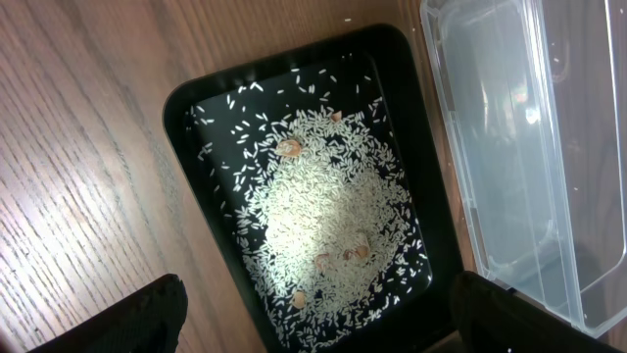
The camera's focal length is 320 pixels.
tool tip to the rice-strewn black tray at (364, 58) along axis (m): 0.224
up/down move to align with the rice-strewn black tray at (364, 58) (tool frame) (m; count down as positive): -0.043
